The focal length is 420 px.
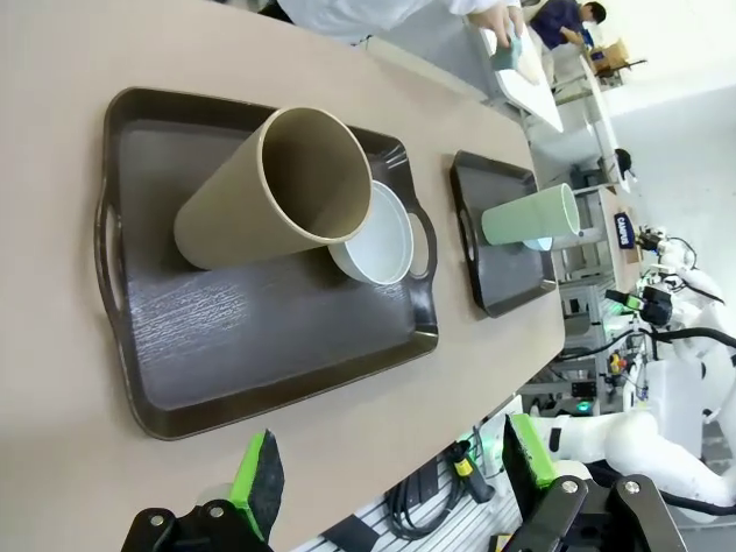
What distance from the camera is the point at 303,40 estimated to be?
18.86 inches

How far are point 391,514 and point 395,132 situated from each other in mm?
630

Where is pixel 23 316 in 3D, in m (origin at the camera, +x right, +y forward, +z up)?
(-0.246, 0.230, -0.028)

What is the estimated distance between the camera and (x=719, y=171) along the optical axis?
10.344 feet

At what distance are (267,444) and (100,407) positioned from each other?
22.6cm

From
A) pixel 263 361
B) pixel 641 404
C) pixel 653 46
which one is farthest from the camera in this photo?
pixel 653 46

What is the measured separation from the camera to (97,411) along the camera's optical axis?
0.856ft

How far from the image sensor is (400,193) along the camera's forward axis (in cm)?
55.5

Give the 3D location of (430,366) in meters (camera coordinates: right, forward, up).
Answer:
(0.085, 0.567, -0.123)

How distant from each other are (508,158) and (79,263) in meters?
0.867

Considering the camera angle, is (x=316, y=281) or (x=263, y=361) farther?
(x=316, y=281)

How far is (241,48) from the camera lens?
0.407m

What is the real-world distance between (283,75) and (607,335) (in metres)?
2.240

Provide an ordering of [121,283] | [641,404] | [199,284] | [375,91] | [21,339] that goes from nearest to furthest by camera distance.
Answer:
1. [21,339]
2. [121,283]
3. [199,284]
4. [375,91]
5. [641,404]

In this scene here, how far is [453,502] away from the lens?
79.6 centimetres

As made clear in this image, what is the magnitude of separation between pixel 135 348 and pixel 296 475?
20.2cm

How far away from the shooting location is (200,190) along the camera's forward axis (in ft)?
0.912

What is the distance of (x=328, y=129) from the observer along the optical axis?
26.4 cm

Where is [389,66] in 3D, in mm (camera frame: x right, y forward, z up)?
(34, 609, 328)

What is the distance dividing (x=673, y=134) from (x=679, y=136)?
0.099 metres

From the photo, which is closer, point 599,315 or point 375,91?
point 375,91

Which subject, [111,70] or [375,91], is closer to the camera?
[111,70]

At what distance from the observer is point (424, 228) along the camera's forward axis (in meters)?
0.553
